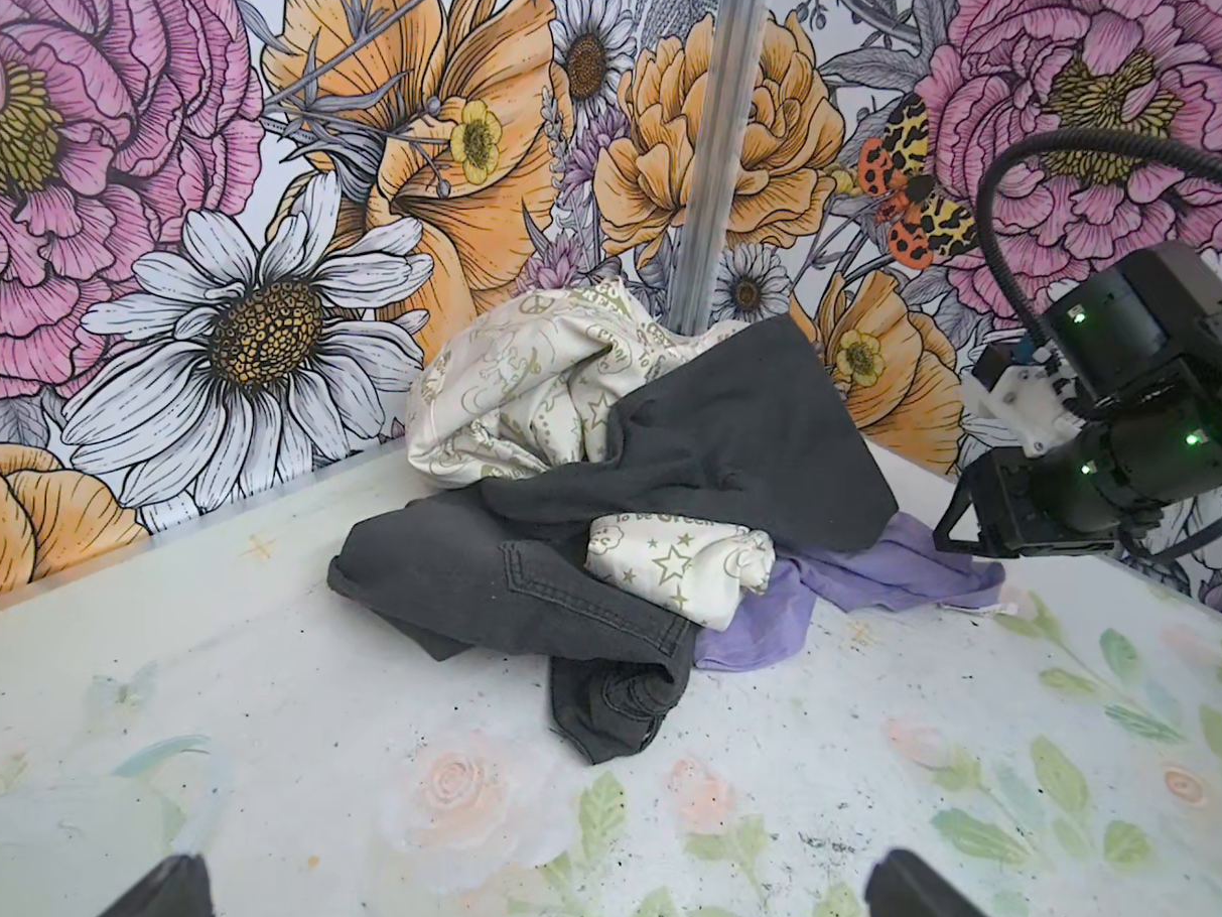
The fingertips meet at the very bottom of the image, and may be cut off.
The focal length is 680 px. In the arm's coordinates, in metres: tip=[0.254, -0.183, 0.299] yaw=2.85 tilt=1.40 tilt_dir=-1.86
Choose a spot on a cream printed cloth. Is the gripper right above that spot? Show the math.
Cream printed cloth: at (509, 402)
Going straight down, the gripper lands: below the image
Error right in the image ≈ -0.017 m
Error up in the image ≈ 0.421 m
Image right, in the arm's axes = (cos(yaw), sin(yaw)) = (cos(2.85), sin(2.85)) = (-0.958, 0.287)
Image up, in the arm's axes = (-sin(yaw), cos(yaw)) = (-0.287, -0.958)
Move = error right × image right + error up × image up = -0.017 × (-0.958, 0.287) + 0.421 × (-0.287, -0.958) = (-0.105, -0.408) m
Goal = tip + move = (0.254, -0.183) + (-0.105, -0.408) = (0.149, -0.591) m
Length of the move = √((-0.105)² + (-0.408)²) = 0.421 m
Lined up (within 0.02 m)? 0.421 ≥ 0.02, so no
